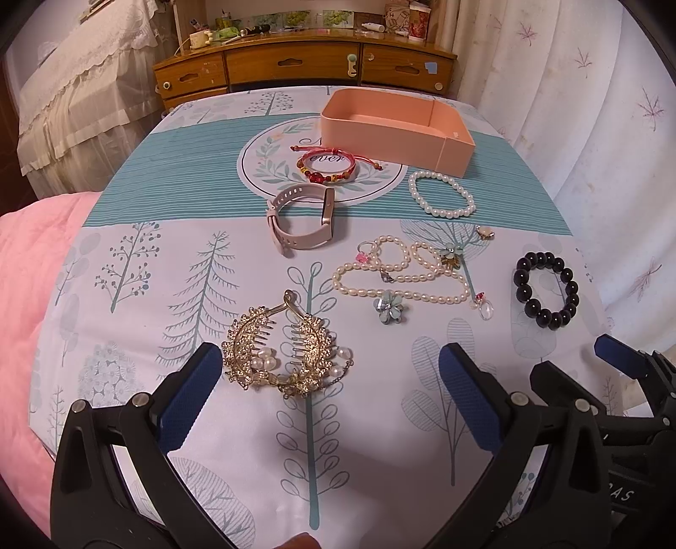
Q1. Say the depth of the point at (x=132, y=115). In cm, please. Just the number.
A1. 73.7

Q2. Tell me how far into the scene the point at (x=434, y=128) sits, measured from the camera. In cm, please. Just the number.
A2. 33.7

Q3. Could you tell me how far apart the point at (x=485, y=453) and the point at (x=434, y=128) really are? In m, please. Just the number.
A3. 0.408

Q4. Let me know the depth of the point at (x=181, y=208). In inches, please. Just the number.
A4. 9.3

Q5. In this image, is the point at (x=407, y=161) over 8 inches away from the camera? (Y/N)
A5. Y

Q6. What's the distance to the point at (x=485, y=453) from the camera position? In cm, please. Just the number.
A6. 12.0

